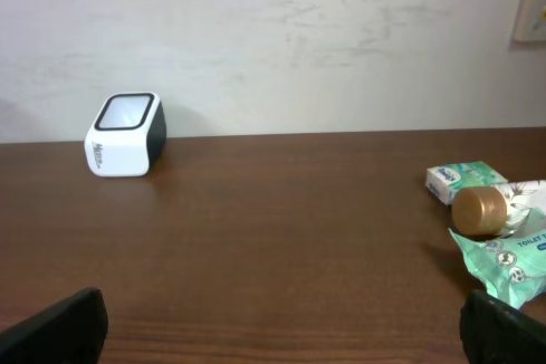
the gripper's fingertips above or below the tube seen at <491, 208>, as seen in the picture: below
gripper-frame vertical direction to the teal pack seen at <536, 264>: down
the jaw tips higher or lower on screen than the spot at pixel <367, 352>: higher
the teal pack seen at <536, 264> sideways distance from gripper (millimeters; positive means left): -196
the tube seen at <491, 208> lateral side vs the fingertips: right
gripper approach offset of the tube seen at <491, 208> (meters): 0.223
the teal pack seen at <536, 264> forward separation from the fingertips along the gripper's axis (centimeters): 15.4
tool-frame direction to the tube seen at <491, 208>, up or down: down
